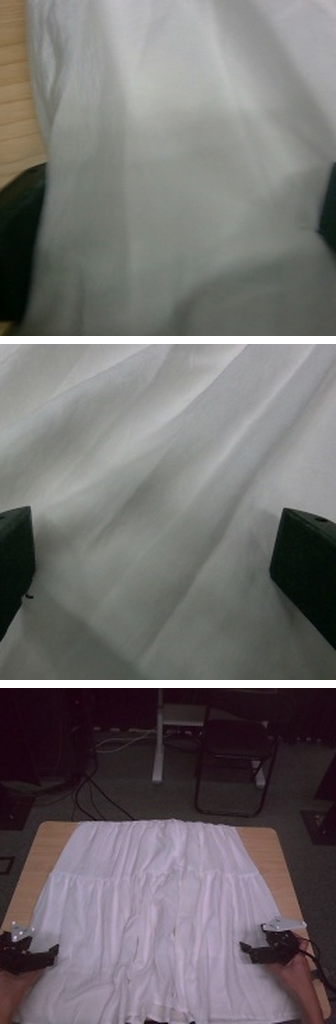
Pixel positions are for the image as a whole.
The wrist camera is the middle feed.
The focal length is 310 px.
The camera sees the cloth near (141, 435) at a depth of 15.1 centimeters.
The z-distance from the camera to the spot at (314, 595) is 8.8 centimeters.
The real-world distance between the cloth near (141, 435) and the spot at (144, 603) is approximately 8.0 centimeters.
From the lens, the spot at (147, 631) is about 11.9 centimeters away.
